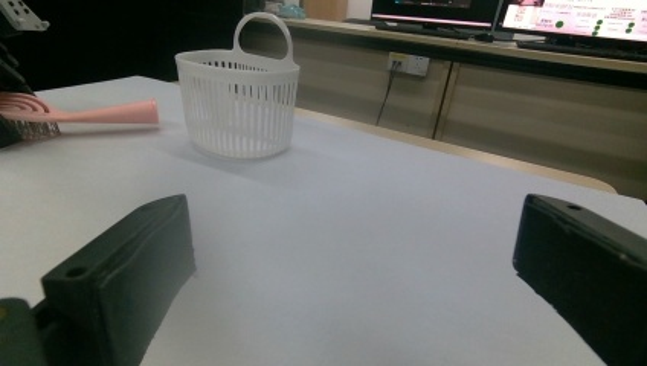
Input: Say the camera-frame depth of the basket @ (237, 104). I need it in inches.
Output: about 12.6 in
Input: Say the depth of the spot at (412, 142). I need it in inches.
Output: about 20.6 in
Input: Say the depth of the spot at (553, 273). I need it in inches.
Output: about 3.0 in
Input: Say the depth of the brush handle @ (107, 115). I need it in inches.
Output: about 14.8 in
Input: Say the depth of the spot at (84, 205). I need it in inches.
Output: about 10.3 in
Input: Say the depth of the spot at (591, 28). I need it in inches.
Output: about 53.2 in
